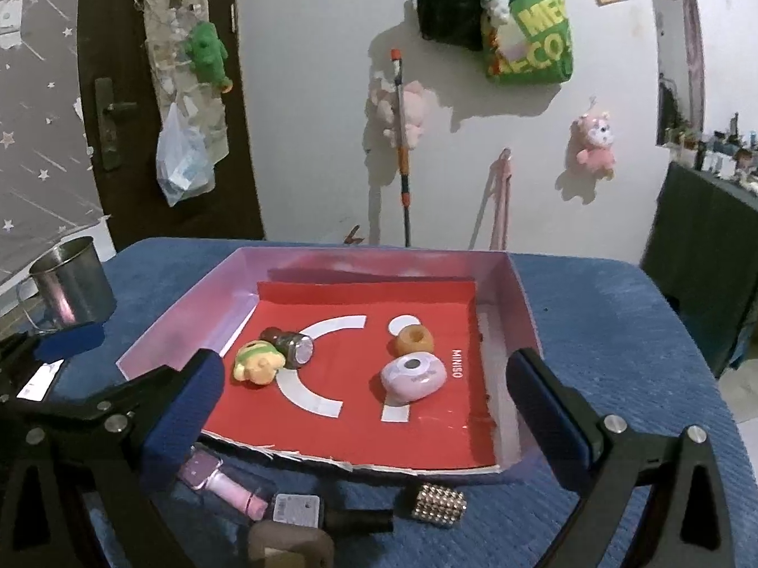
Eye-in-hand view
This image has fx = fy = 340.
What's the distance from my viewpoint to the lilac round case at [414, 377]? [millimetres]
254
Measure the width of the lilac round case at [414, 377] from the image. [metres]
0.052
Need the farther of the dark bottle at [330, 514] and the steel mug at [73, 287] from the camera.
steel mug
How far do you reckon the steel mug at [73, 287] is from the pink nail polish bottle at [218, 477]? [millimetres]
348
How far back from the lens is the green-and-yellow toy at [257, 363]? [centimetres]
27.4
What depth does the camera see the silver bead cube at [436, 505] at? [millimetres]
160
